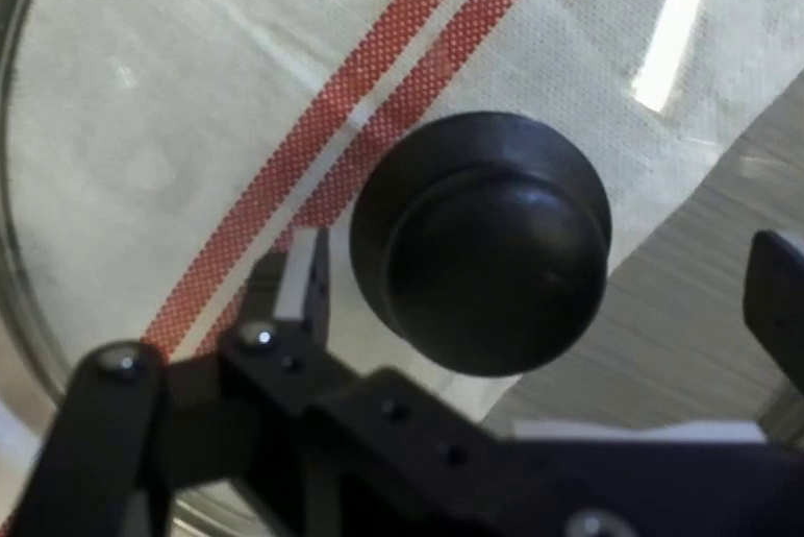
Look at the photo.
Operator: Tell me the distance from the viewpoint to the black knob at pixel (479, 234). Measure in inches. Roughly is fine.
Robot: 6
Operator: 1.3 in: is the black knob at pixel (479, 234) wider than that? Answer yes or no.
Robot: Yes
